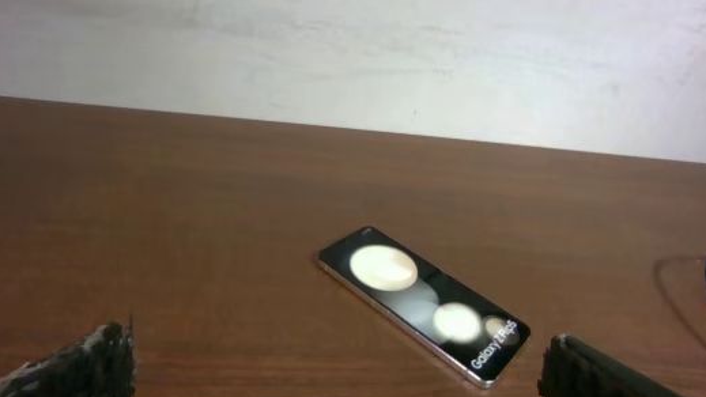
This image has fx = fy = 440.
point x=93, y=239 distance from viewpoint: 36.5 centimeters
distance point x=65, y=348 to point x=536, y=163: 56.2 centimeters
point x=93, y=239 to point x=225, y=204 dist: 11.8 centimeters
